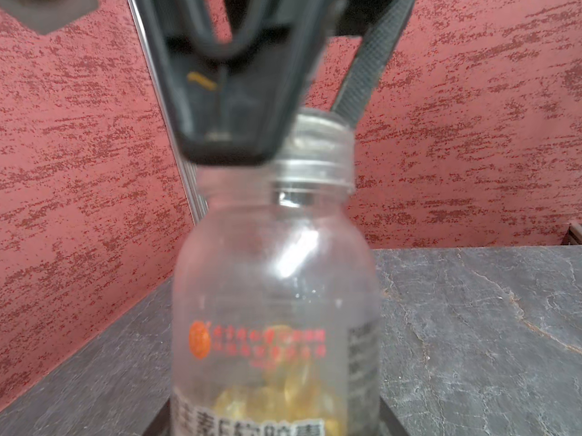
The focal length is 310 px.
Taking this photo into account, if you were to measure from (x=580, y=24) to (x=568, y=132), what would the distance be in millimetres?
135

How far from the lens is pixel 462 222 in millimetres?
588

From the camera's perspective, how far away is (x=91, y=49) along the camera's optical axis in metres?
0.547

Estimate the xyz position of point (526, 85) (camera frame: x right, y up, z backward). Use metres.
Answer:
(0.352, 0.185, -0.492)

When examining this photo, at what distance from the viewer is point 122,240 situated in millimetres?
579

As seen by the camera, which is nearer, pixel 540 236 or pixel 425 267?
pixel 425 267

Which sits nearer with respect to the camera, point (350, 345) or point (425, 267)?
point (350, 345)

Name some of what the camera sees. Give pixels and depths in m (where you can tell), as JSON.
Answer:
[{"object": "pills", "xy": [279, 401], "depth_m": 0.053}, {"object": "clear bottle", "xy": [274, 288]}]

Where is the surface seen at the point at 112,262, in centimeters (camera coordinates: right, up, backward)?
(-33.6, -8.0, -55.7)

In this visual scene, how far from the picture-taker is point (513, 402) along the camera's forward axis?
0.274m

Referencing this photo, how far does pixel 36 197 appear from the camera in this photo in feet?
1.462

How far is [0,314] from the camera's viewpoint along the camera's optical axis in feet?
1.296

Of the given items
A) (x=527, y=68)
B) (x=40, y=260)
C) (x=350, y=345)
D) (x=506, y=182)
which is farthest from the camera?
(x=506, y=182)

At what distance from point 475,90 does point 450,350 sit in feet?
1.272

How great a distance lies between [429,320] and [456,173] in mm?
288

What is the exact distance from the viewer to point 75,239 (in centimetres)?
49.5

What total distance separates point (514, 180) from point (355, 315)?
0.600 metres

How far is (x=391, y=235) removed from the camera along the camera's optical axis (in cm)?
64.1
